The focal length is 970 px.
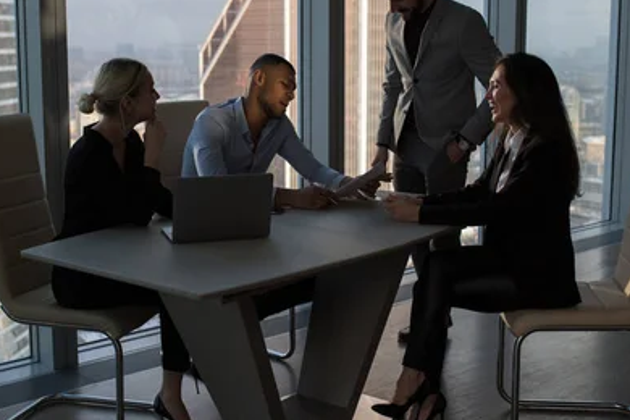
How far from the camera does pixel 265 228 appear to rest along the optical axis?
2.96 metres

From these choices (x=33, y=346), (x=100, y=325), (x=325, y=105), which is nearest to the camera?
(x=100, y=325)

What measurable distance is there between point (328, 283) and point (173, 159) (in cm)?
105

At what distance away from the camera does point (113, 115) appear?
316cm

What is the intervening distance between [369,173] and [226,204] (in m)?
0.78

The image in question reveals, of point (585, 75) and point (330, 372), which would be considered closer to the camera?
point (330, 372)

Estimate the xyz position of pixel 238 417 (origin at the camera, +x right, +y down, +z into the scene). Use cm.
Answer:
(-25, 67, 315)

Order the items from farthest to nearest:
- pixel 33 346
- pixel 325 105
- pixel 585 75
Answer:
pixel 585 75 > pixel 325 105 > pixel 33 346

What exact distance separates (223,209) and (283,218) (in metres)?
0.42

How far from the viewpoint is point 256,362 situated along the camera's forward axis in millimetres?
2923

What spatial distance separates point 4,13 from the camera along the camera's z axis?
3806 mm

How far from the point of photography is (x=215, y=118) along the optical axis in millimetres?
3473

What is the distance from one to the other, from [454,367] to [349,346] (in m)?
0.93

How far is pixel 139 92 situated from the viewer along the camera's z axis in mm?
3156

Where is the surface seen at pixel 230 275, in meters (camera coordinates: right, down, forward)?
(-0.22, 0.17, 2.51)

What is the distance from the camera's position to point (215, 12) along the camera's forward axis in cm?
451

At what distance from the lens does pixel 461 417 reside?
11.7 ft

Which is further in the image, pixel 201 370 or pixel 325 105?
pixel 325 105

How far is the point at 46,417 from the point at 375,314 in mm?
1269

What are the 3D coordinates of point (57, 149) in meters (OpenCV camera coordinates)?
(-1.04, -0.24, 3.89)

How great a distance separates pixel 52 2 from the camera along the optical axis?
149 inches

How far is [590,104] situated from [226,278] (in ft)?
16.8

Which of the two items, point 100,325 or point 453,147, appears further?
point 453,147
